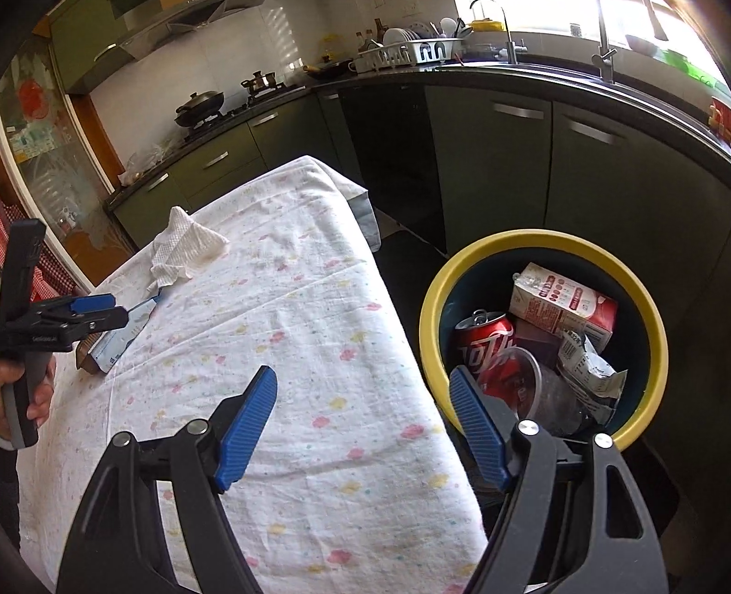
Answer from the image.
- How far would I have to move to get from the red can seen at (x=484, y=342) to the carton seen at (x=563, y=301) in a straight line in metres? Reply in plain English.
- The estimated distance from the carton seen at (x=563, y=301) to the red can seen at (x=484, y=342) is 0.089 m.
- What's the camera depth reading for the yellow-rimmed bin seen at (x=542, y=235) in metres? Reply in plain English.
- The yellow-rimmed bin seen at (x=542, y=235) appears at a camera distance of 0.247 m.
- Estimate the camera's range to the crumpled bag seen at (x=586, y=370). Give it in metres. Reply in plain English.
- The crumpled bag seen at (x=586, y=370) sits 0.170 m from the camera.
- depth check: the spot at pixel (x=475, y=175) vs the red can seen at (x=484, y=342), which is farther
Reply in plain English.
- Of the spot at pixel (x=475, y=175) and the red can seen at (x=484, y=342), the one with the larger depth is the spot at pixel (x=475, y=175).
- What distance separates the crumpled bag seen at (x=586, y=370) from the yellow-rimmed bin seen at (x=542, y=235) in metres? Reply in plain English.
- The vector from the crumpled bag seen at (x=586, y=370) to the yellow-rimmed bin seen at (x=542, y=235) has a length of 0.144 m.
